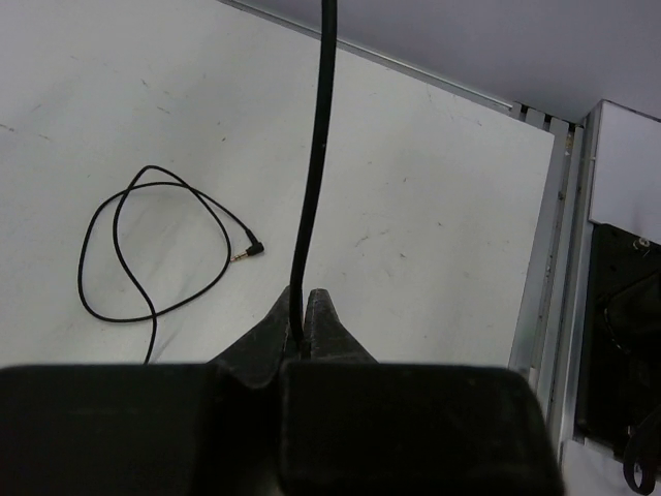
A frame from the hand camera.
[request] Tell me the distance from the viewpoint to the spot at (596, 299). (Unit: cm)
[reply] 33.7 centimeters
[request] Quick check: how far is the spot at (182, 157) from the spot at (272, 19), in cm?
[reply] 27.0 centimeters
[request] Quick one: depth of the spot at (182, 157), in cm?
[reply] 36.4 centimeters
